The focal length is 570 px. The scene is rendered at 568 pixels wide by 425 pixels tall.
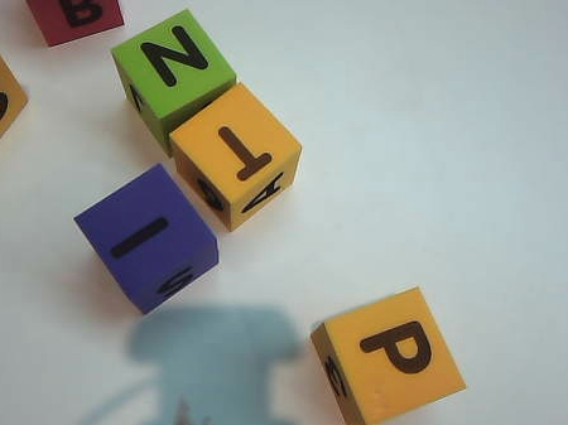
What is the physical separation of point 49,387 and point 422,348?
0.627 ft

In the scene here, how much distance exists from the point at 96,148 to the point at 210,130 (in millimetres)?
87

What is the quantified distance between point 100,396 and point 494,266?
0.23m

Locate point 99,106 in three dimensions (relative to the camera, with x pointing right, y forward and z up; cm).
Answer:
(-11.5, 35.2, 6.6)

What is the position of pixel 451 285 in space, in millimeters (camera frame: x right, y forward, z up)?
(95, 335, -42)

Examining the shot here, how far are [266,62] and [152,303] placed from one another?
17.2 cm

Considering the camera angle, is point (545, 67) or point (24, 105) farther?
point (545, 67)

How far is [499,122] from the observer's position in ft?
1.22

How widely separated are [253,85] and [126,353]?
0.18 m

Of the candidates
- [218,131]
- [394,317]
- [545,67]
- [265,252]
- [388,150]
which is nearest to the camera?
[394,317]

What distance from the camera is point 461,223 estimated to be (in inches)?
13.69

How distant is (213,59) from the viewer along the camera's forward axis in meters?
0.31

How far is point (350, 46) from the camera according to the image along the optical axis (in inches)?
15.05

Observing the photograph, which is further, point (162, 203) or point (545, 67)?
point (545, 67)

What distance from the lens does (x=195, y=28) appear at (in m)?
0.32

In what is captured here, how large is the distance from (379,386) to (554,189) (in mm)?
181

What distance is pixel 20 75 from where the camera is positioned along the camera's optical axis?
0.35 m

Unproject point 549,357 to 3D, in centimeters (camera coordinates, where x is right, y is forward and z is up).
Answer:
(14.6, 32.6, -8.0)

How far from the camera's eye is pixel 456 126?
369 millimetres

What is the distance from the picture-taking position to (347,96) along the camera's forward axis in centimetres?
37.0

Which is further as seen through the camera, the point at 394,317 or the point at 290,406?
the point at 290,406

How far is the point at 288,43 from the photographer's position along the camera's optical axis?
0.38 m

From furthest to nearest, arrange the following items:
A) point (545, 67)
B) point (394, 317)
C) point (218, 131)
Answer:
point (545, 67) → point (218, 131) → point (394, 317)
